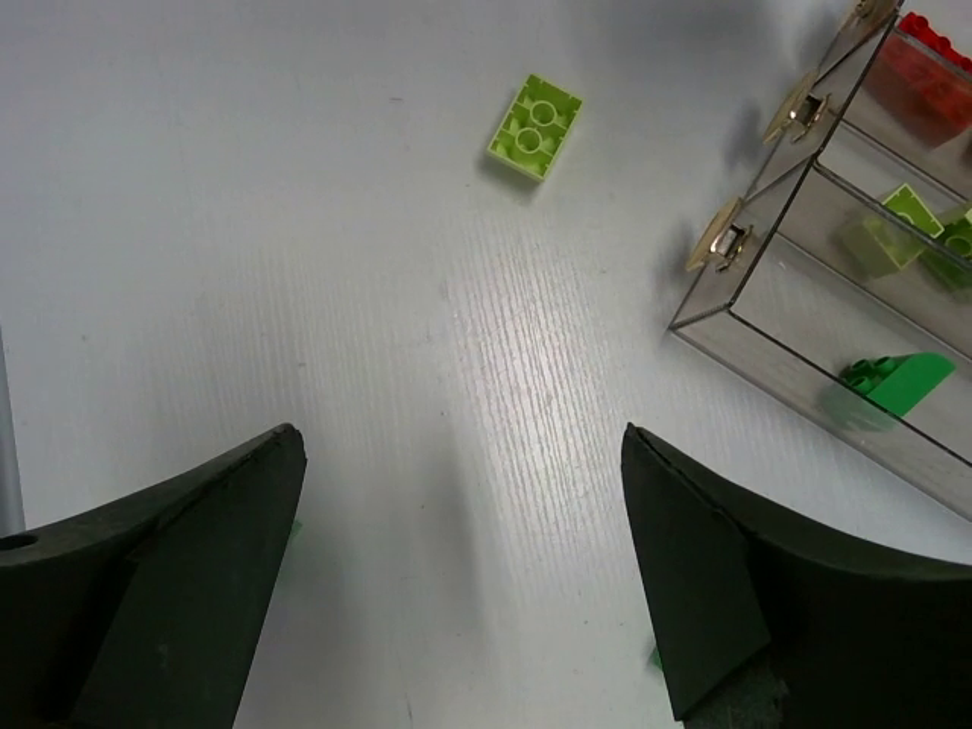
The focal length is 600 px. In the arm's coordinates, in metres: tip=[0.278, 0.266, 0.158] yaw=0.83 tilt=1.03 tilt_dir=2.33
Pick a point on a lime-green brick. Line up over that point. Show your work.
Lime-green brick: at (532, 135)
Where the gripper would land: (438, 447)
Gap right in the picture ≈ 0.042 m
Gap up in the picture ≈ 0.152 m
Picture right, in the arm's axes = (cos(yaw), sin(yaw)) = (cos(0.83), sin(0.83)) = (0.675, 0.738)
Picture up, in the arm's axes = (-sin(yaw), cos(yaw)) = (-0.738, 0.675)
Move = gap right · picture right + gap up · picture up = 0.042 · (0.675, 0.738) + 0.152 · (-0.738, 0.675) = (-0.084, 0.134) m
Goal = tip + move = (0.278, 0.266) + (-0.084, 0.134) = (0.194, 0.400) m
Distance to move = √((-0.084)² + 0.134²) = 0.158 m
Lined up before the move (within 0.02 m)? 0.158 ≥ 0.02, so no
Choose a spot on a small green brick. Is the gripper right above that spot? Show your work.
Small green brick: at (896, 383)
Where the gripper would land: (438, 447)
Gap right in the picture ≈ 0.216 m
Gap up in the picture ≈ 0.032 m
Picture right, in the arm's axes = (cos(yaw), sin(yaw)) = (cos(0.83), sin(0.83)) = (0.675, 0.738)
Picture up, in the arm's axes = (-sin(yaw), cos(yaw)) = (-0.738, 0.675)
Move = gap right · picture right + gap up · picture up = 0.216 · (0.675, 0.738) + 0.032 · (-0.738, 0.675) = (0.122, 0.181) m
Goal = tip + move = (0.278, 0.266) + (0.122, 0.181) = (0.400, 0.447) m
Distance to move = √(0.122² + 0.181²) = 0.218 m
Lined up (within 0.02 m)? 0.218 ≥ 0.02, so no
